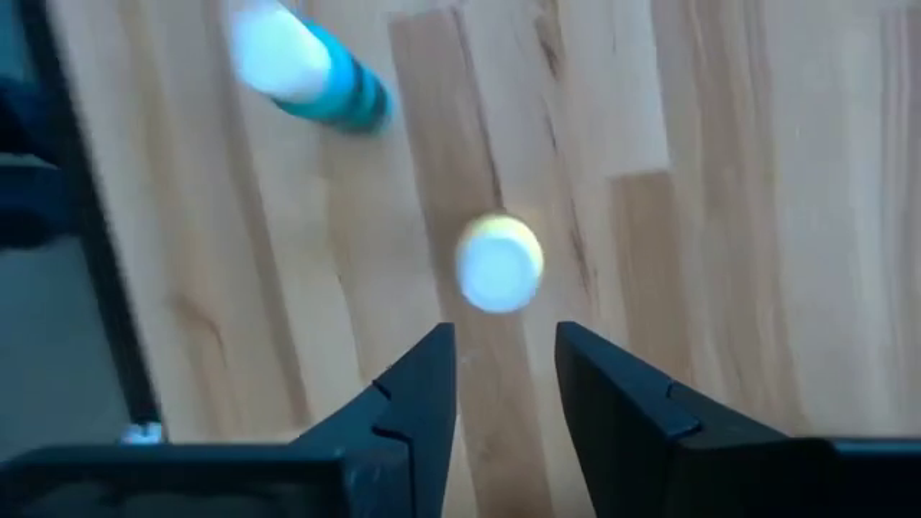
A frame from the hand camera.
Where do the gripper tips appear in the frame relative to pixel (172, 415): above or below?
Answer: Above.
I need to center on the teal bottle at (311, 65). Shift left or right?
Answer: Left.
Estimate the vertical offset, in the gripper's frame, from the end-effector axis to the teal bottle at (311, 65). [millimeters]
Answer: 62 millimeters up.
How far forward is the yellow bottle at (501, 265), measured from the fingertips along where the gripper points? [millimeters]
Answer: Roughly 46 millimeters.
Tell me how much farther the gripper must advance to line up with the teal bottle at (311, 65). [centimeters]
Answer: Roughly 7.2 centimeters.
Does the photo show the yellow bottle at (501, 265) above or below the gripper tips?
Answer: Above.
